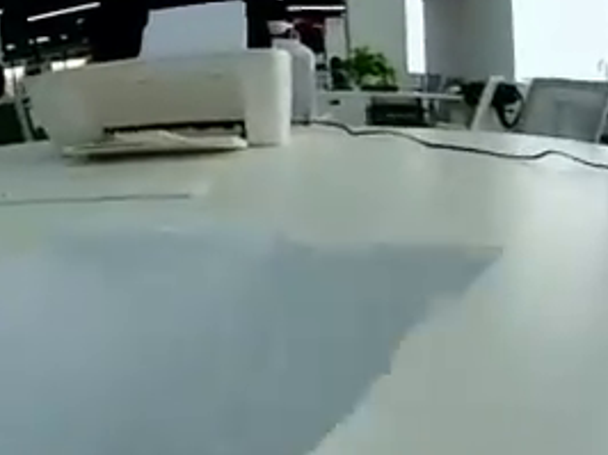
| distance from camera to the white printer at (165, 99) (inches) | 28.1 |
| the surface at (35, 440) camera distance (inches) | 5.0 |
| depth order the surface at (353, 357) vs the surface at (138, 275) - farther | surface at (138, 275) |
